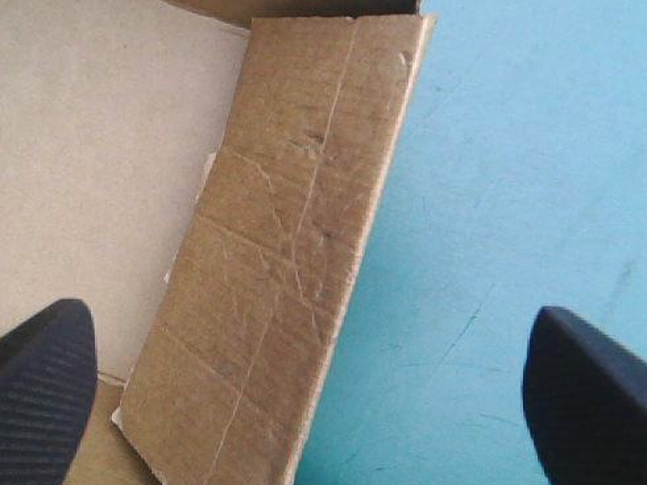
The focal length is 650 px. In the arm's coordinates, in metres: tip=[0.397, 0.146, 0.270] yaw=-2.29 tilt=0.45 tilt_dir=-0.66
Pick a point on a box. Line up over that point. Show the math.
Box: at (149, 88)
Going straight down, the gripper lands at: (313, 308)
Error right in the image ≈ -0.079 m
Error up in the image ≈ 0.087 m
Image right, in the arm's axes = (cos(yaw), sin(yaw)) = (cos(-2.29), sin(-2.29)) = (-0.659, -0.752)
Image up, in the arm's axes = (-sin(yaw), cos(yaw)) = (0.752, -0.659)
Move = error right × image right + error up × image up = -0.079 × (-0.659, -0.752) + 0.087 × (0.752, -0.659) = (0.117, 0.002) m
New position = tip + move = (0.397, 0.146) + (0.117, 0.002) = (0.514, 0.148) m
Distance to move = √(0.117² + 0.002²) = 0.117 m
Lined up already (within 0.02 m)? 0.117 ≥ 0.02, so no
